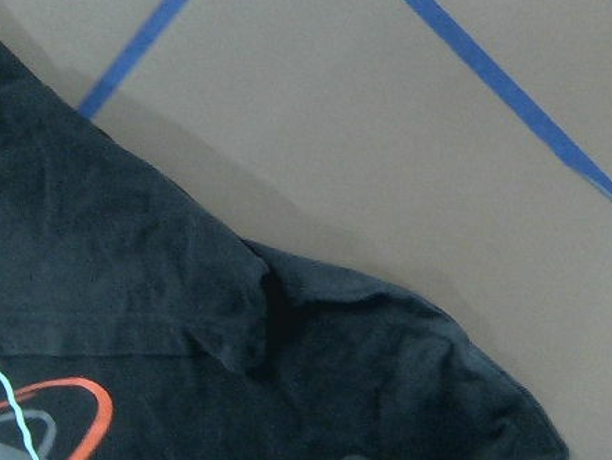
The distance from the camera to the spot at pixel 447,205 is 315 mm.
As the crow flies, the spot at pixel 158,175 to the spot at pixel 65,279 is 84 mm.
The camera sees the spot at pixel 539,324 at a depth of 316 mm.
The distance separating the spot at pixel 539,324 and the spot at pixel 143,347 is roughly 209 mm.
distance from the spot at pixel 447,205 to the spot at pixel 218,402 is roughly 164 mm
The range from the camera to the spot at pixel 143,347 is 355 mm.
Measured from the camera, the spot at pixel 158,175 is 328 mm away.
